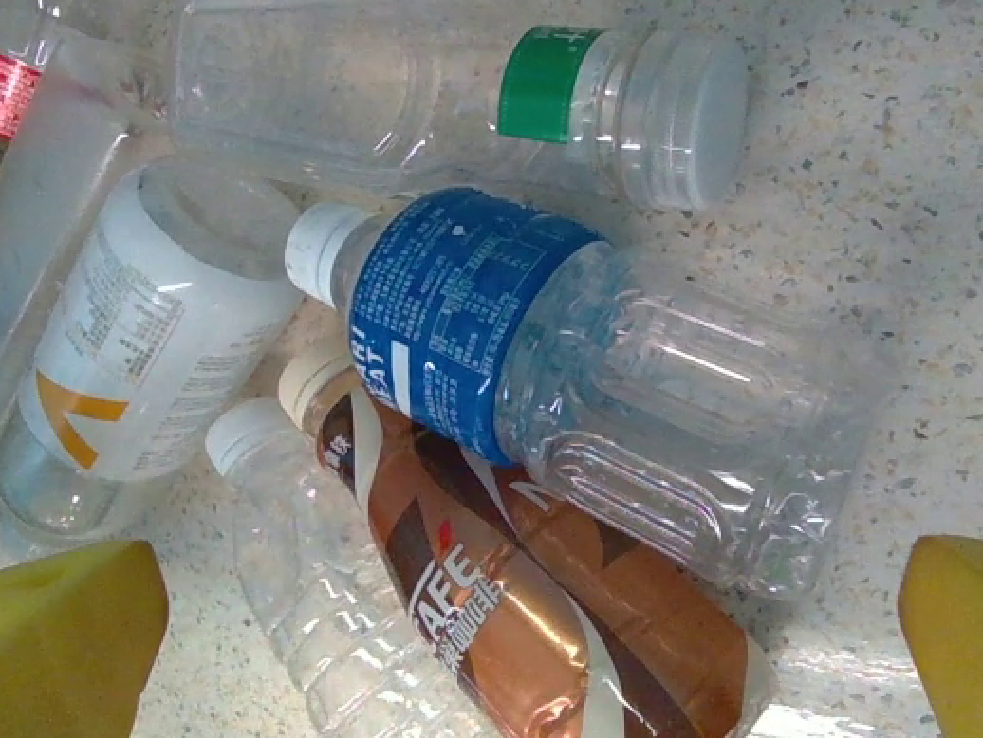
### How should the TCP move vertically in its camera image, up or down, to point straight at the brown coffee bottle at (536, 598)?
down

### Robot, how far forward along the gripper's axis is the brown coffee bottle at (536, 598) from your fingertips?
55 millimeters

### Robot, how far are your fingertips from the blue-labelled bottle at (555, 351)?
70 millimeters

